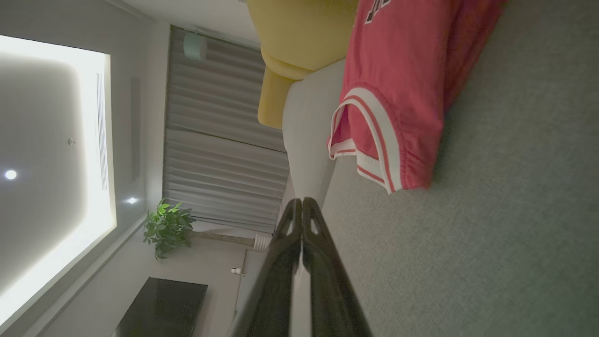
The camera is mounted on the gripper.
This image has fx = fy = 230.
- Would the jersey at pixel (397, 84) be more than 28 cm from the camera in this shot? (yes/no)
- No.
- Find how much deeper the surface at (217, 178) is than the surface at (105, 241) in this image. Round it.
- 95 cm.
- How far does the camera sit from the surface at (220, 77)? Round it.
- 346 cm.
- Does the camera see the surface at (131, 182) at a greater distance than the surface at (212, 193)? (yes/no)
- No.
